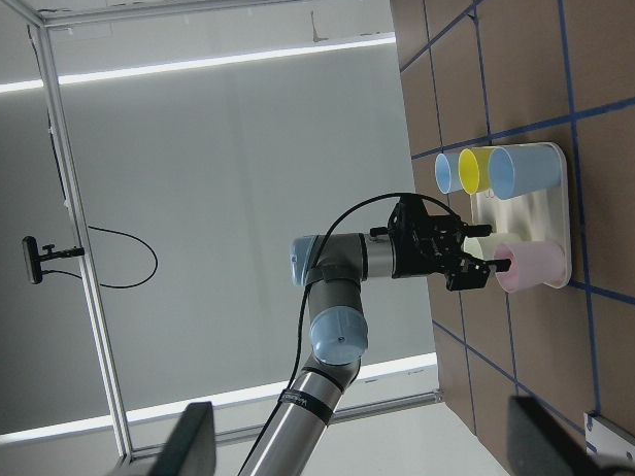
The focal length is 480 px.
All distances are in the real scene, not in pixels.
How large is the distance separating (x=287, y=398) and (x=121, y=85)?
2.175m

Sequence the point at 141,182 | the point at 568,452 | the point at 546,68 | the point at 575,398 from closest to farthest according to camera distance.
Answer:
the point at 568,452 < the point at 546,68 < the point at 575,398 < the point at 141,182

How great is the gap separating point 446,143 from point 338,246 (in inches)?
20.40

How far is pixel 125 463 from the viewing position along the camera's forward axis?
144.7cm

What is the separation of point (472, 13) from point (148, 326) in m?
2.183

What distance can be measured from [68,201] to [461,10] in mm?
1055

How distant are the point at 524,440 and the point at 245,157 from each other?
240.7cm

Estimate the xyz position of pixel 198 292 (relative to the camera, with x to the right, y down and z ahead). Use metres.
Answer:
(-0.617, 0.281, 2.496)

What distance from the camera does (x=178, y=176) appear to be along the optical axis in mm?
2441

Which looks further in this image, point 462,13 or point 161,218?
point 161,218

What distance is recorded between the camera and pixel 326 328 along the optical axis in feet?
2.027

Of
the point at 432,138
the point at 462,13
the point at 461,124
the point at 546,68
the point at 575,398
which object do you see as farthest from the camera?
the point at 432,138

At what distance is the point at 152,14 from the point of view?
1280 mm

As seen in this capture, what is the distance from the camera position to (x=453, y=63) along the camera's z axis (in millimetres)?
981

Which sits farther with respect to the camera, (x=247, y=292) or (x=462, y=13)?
(x=247, y=292)

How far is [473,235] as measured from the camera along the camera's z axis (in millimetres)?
776

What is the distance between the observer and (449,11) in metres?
0.956

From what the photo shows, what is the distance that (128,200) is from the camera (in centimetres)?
243.8

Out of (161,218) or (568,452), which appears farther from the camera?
(161,218)

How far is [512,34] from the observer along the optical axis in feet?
2.458

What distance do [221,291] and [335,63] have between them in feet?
4.302

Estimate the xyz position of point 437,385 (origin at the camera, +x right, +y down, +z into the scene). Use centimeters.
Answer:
(36.8, 45.4, 146.7)

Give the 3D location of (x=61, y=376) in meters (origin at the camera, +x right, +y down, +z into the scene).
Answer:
(-1.271, 0.689, 2.389)
